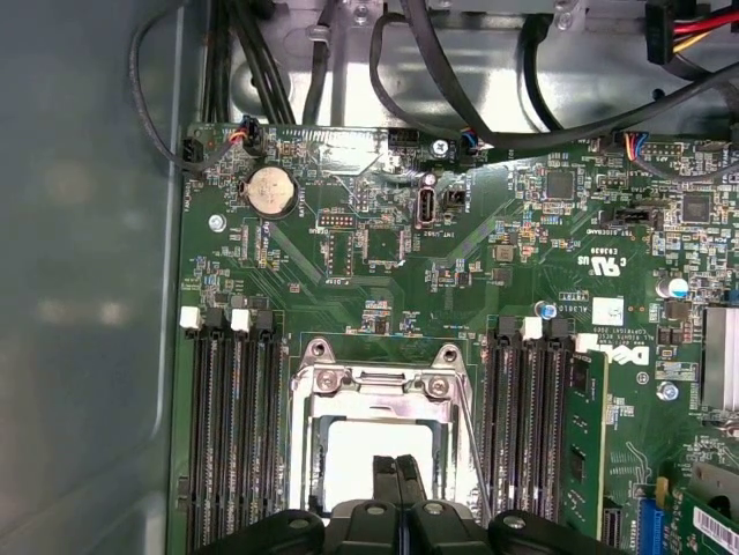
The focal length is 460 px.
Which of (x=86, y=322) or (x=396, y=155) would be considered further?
(x=396, y=155)

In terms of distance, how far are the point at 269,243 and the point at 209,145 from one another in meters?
0.05

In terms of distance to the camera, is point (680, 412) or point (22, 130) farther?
point (680, 412)

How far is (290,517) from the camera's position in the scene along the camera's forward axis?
100 millimetres

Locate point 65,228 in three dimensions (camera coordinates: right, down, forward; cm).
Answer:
(-8.8, -1.6, 13.0)

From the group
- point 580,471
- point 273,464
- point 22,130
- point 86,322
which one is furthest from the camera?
point 273,464

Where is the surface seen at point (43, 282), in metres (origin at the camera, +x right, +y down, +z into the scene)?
(-0.089, 0.000, 0.123)

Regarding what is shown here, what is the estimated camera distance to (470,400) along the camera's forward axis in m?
0.19

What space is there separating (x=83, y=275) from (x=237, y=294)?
6.6cm

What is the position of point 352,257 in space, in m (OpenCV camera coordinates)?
(-0.007, -0.011, 0.196)

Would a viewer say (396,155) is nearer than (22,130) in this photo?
No

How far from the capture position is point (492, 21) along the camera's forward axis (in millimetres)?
209

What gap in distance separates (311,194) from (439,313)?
0.246 feet

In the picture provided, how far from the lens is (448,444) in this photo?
0.19 meters

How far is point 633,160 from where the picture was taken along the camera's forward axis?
17.7 centimetres

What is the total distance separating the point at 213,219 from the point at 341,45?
0.330 feet

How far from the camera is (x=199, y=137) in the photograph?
0.652 ft

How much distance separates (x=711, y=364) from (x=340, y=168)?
0.17 m

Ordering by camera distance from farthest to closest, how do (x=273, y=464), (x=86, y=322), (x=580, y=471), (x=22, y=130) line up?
1. (x=273, y=464)
2. (x=580, y=471)
3. (x=86, y=322)
4. (x=22, y=130)

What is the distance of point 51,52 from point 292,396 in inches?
5.58

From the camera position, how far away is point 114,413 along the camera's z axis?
6.28 inches

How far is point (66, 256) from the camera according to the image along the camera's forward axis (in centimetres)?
13.2

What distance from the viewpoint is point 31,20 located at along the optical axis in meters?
0.12
